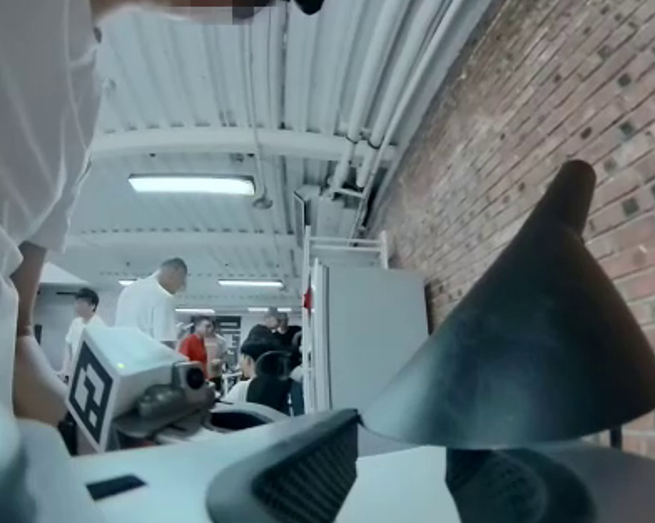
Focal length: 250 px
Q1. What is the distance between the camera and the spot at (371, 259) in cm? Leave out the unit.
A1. 209

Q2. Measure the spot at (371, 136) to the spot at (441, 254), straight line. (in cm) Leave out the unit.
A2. 105

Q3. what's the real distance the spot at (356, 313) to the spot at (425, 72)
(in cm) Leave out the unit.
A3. 143

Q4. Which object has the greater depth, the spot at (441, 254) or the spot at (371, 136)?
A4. spot at (371, 136)

